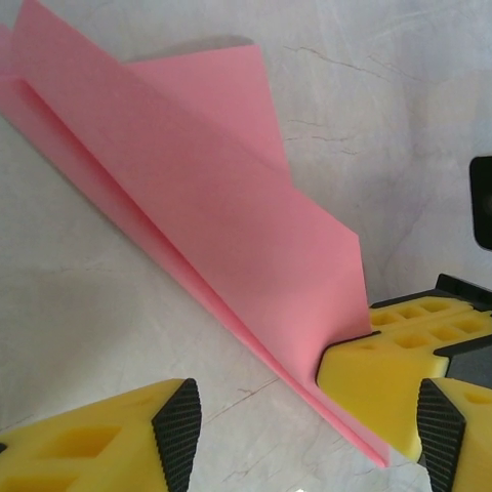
Relative to my fingers, the pink sheet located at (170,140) is on my left.
The approach depth from the fingertips to the pink sheet is about 3.5 cm.
In the gripper frame, the pink sheet's up/down displacement from the approach line is 5.2 cm up.
